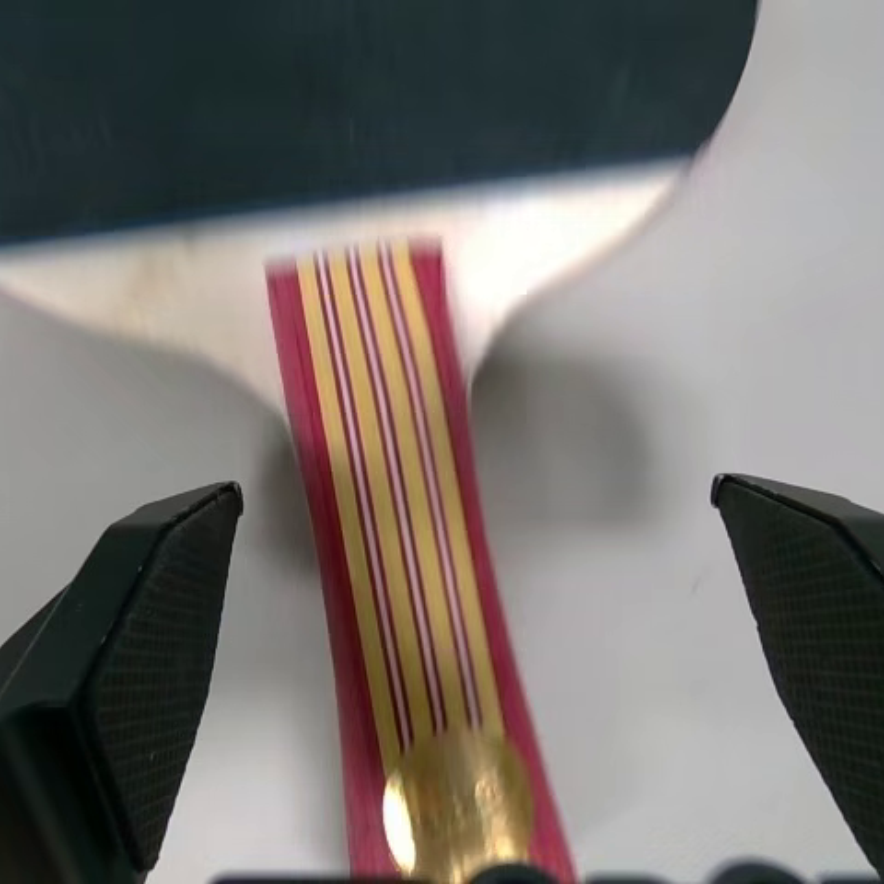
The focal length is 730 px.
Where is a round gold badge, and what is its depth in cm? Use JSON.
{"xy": [459, 814], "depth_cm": 8.9}
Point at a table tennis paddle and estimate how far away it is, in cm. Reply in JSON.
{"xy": [345, 183], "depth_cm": 12.6}
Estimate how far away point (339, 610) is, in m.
0.10
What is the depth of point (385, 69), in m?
0.13
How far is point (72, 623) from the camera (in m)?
0.07
